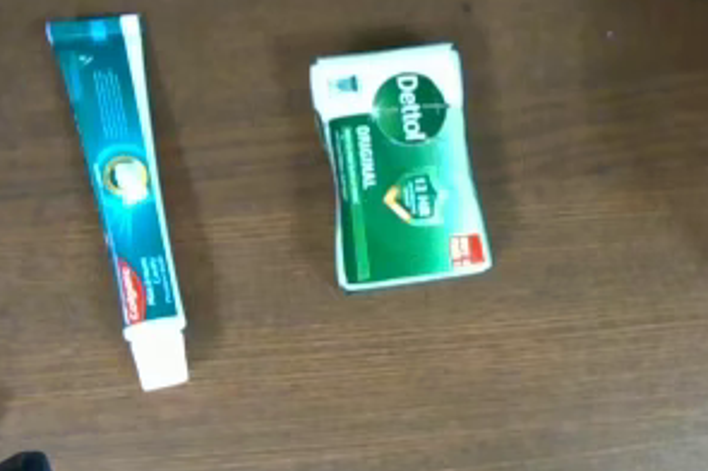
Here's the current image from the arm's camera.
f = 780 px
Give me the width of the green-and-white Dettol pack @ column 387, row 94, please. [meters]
My estimate is 0.049 m.
